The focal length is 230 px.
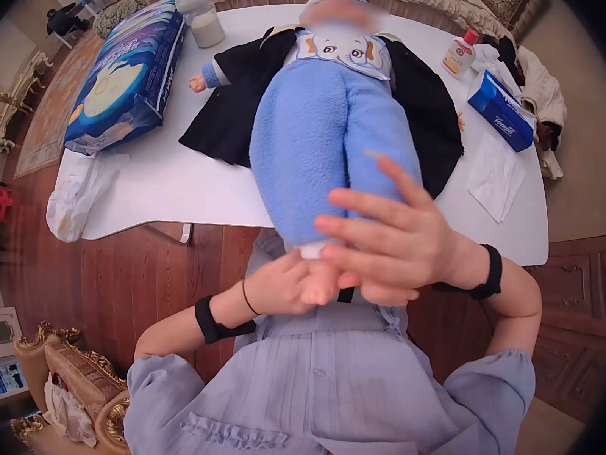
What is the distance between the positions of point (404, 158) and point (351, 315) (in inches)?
9.68

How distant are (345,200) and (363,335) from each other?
0.187 m

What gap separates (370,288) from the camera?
18.4cm

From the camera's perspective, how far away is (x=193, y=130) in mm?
323

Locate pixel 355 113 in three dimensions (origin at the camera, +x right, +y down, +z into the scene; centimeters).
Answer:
(5.4, -11.6, 21.1)

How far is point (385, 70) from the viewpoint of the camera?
25.6cm

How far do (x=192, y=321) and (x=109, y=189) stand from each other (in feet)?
0.980

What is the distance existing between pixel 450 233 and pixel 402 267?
0.225 ft

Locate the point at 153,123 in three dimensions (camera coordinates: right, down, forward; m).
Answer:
(-0.244, -0.173, 0.295)

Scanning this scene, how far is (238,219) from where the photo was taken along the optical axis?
32.2cm

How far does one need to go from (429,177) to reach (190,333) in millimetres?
403

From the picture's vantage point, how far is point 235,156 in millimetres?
318

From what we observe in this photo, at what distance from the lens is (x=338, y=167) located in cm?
22.2

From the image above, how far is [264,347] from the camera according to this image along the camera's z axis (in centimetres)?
25.2

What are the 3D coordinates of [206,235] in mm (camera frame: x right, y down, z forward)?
(-468, 38, 1059)

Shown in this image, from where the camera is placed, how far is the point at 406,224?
0.159 m

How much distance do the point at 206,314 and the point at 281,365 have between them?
12.7 centimetres

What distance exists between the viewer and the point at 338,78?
0.211m
